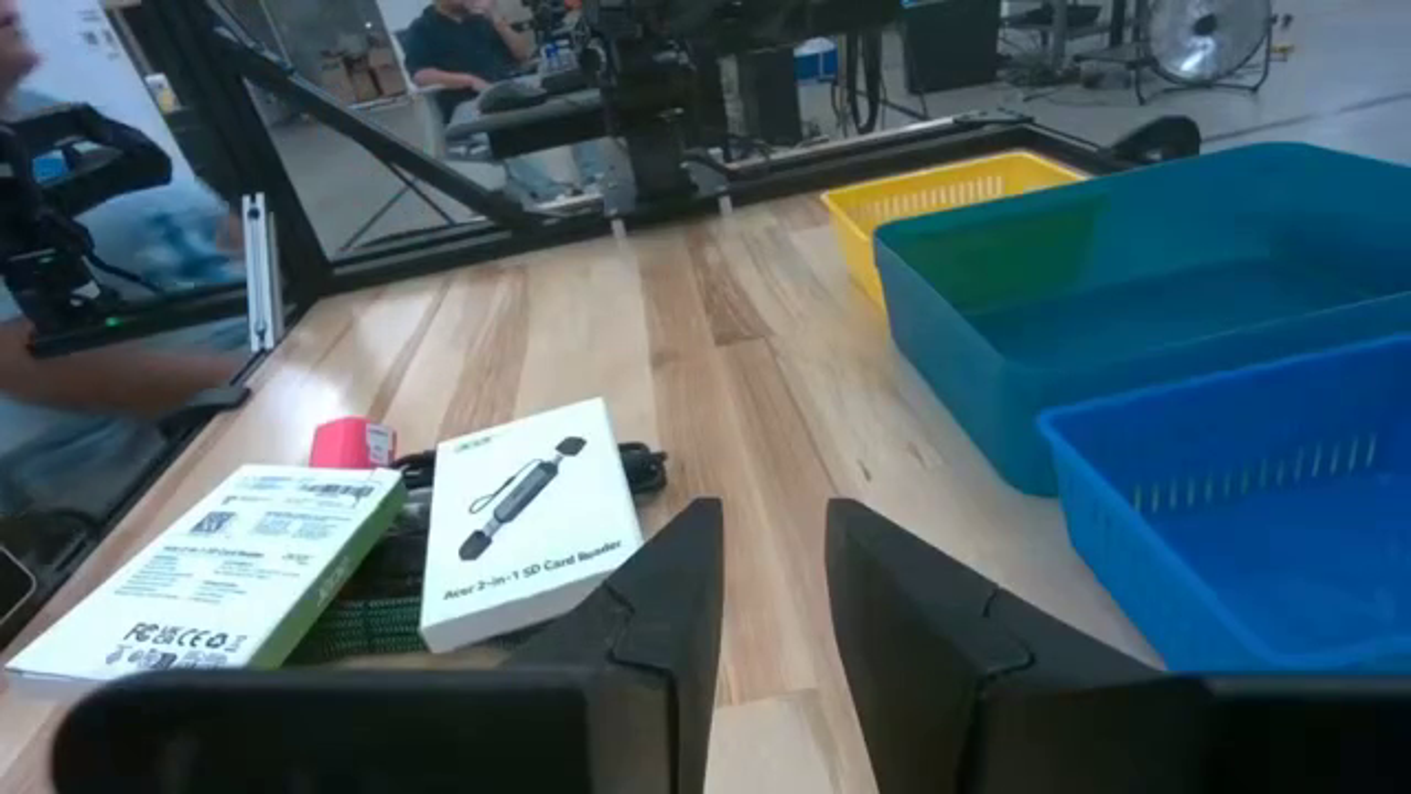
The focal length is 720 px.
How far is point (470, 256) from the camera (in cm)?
71.2
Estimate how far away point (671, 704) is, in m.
0.058
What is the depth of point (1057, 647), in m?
0.062
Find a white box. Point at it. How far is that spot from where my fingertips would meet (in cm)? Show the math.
Where the fingertips would meet: at (778, 525), depth ≈ 10.9 cm
White box: at (561, 543), depth ≈ 27.6 cm
Ahead = object depth - fingertip depth = 27.6 - 10.9 = 16.7 cm
Right of the fingertips ≈ -6.7 cm
Down from the fingertips ≈ 3.6 cm
Total distance = √(ahead² + right² + down²) = √(16.7² + (-6.7)² + 3.6²) = 18.4 cm
